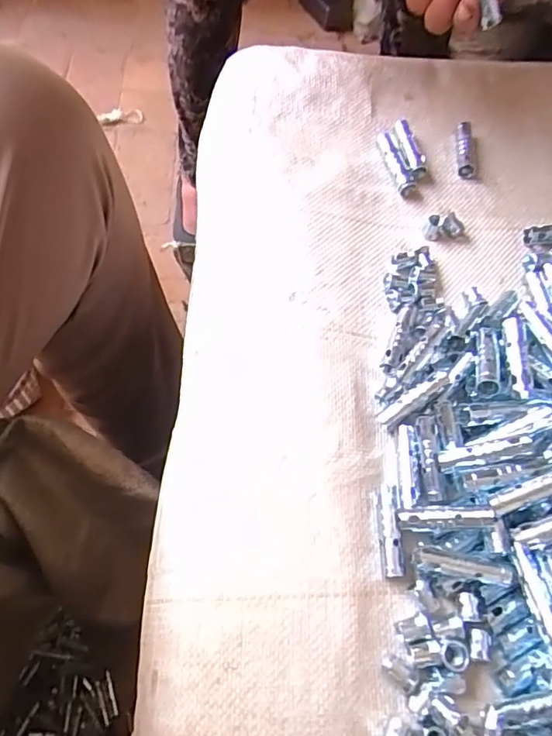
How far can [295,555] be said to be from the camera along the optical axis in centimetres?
23.5

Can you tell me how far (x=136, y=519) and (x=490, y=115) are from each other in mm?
436

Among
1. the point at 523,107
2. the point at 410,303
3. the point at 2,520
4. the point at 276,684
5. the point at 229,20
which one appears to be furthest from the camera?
the point at 229,20

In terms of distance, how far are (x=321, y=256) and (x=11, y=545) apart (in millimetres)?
357

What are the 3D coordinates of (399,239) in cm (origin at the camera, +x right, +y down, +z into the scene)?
(7.6, -7.9, 31.9)

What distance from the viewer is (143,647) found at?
250 millimetres

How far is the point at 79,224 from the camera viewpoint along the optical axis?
0.36 meters

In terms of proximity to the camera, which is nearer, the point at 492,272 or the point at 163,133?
the point at 492,272

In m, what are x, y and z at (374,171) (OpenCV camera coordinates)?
(0.064, -0.126, 0.336)

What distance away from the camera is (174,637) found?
0.755 feet

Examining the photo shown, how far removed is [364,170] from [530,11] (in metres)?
1.13

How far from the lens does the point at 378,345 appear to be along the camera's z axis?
11.24 inches

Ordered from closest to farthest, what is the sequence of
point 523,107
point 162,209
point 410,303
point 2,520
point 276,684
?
point 276,684
point 410,303
point 523,107
point 2,520
point 162,209

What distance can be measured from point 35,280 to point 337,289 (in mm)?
212

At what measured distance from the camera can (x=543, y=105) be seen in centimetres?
36.7

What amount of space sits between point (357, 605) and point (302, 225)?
0.661 ft

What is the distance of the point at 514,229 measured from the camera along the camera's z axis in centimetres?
32.6

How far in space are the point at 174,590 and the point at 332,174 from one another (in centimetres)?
25.3

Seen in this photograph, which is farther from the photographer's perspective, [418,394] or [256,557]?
[418,394]

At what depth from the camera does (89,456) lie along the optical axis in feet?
1.39

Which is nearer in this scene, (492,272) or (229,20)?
(492,272)

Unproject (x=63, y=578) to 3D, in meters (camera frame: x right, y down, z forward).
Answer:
(-0.190, 0.188, 0.466)

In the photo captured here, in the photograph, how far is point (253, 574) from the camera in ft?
0.76
